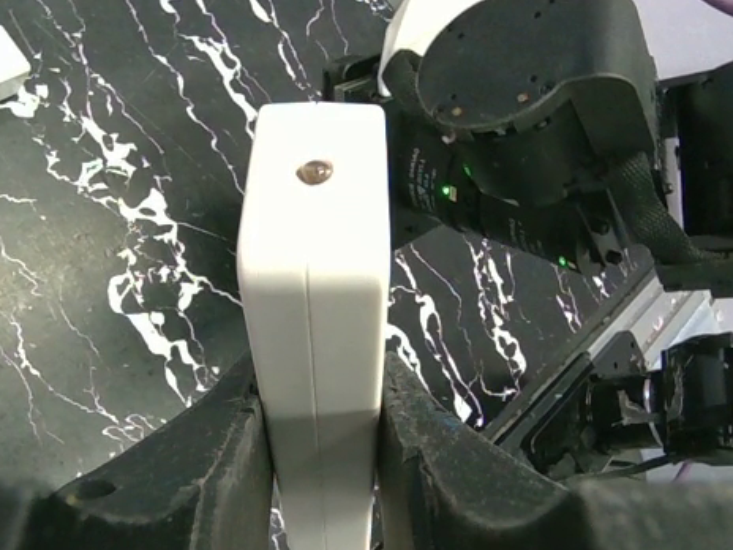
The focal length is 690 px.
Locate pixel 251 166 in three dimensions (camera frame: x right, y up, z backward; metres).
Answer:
(-0.015, 0.015, -0.092)

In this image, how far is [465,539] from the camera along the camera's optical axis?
0.172ft

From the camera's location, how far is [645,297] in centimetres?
70.3

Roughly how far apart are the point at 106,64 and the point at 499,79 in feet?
0.819

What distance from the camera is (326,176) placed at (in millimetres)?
91

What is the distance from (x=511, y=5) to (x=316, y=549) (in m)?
0.182

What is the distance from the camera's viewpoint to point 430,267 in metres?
0.508

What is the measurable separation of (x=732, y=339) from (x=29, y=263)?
1.496 ft

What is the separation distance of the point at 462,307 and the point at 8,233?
12.54 inches

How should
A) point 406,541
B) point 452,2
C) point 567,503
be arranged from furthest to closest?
point 452,2, point 406,541, point 567,503

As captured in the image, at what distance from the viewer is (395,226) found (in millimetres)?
356

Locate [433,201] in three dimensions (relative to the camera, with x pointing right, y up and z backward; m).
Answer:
(0.031, 0.034, -0.319)

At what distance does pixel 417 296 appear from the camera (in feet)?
1.614

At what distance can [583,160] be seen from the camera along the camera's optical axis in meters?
0.243

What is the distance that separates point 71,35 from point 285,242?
346mm

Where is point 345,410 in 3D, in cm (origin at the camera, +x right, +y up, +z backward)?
(-0.3, -2.1, -10.6)

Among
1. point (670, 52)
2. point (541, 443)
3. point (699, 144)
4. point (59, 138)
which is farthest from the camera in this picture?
point (670, 52)

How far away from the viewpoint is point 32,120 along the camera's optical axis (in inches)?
13.45

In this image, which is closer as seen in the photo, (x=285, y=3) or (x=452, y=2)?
(x=452, y=2)

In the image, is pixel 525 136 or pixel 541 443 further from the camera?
pixel 541 443

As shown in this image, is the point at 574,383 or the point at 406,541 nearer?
the point at 406,541

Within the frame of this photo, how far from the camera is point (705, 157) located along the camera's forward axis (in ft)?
0.830

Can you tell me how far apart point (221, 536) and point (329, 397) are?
32mm
